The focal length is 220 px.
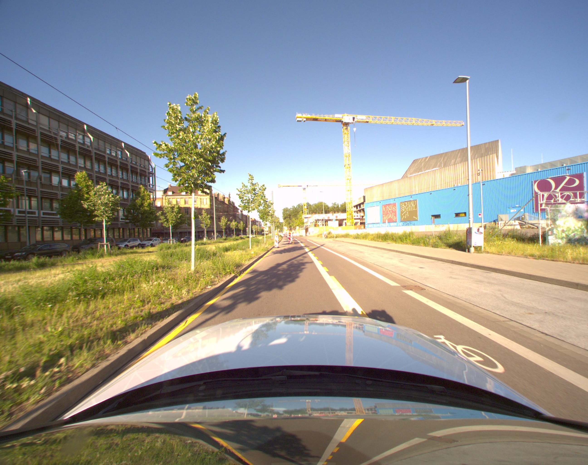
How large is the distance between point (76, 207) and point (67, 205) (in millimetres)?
736

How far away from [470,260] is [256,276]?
8.37m

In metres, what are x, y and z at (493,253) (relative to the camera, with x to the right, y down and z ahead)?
(8.84, 1.01, 9.95)

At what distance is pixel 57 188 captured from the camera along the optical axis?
33.2 m

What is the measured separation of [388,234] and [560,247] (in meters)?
13.0

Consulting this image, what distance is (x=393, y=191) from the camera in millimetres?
75204

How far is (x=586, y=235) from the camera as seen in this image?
35.5 ft

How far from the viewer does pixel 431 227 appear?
143 feet

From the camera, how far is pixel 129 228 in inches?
1773

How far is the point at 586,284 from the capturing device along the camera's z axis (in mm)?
4938

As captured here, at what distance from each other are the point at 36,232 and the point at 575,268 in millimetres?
50387

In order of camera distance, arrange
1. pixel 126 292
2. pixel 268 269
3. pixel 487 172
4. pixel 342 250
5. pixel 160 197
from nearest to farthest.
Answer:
pixel 126 292
pixel 268 269
pixel 342 250
pixel 487 172
pixel 160 197

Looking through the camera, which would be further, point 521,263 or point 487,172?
point 487,172

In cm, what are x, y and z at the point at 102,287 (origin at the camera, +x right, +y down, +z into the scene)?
(-430, 121, 483)

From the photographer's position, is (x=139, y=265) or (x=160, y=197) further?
(x=160, y=197)

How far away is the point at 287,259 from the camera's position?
1214cm

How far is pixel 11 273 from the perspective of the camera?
8686 mm

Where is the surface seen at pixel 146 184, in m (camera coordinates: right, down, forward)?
(-34.46, -10.40, 49.96)

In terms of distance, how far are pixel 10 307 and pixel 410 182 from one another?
78517mm

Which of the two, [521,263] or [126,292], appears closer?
[126,292]

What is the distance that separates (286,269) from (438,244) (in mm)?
10652

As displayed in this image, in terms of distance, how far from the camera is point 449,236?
1467 centimetres

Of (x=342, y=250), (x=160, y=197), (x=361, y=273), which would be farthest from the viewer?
(x=160, y=197)
